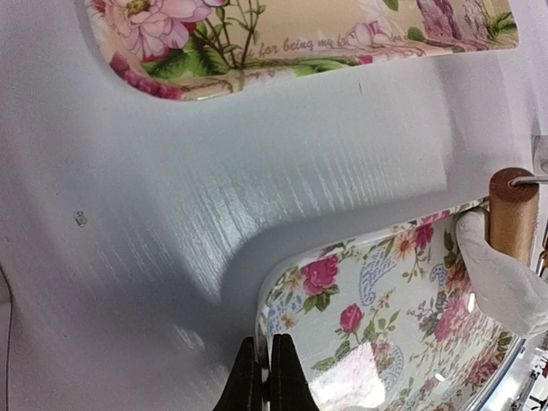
The depth of point (372, 17) is 103 mm.
The depth of point (90, 299) is 75 mm.
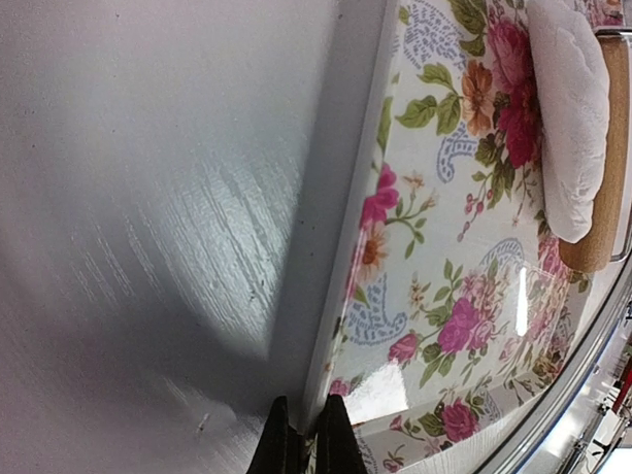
The depth of point (433, 293) is 113 mm.
The depth of point (423, 469) is 161 mm.
